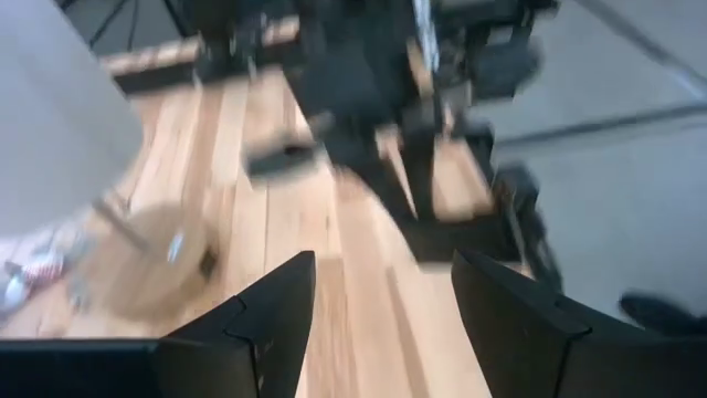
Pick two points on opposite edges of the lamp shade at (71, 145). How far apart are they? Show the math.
Real span ≈ 13.3 cm
Edges: (71, 25), (71, 213)
Apparent span = 213 - 25 = 188 px
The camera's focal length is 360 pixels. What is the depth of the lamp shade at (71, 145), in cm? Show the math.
Depth = focal length * real span / apparent span = 360 * 13.3 / 188 = 25.5 cm
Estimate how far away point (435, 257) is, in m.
0.244
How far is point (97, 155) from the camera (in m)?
0.260
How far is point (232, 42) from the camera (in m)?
0.682
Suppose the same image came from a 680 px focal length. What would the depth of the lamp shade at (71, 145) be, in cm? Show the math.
Depth = focal length * real span / apparent span = 680 * 13.3 / 188 = 48.1 cm
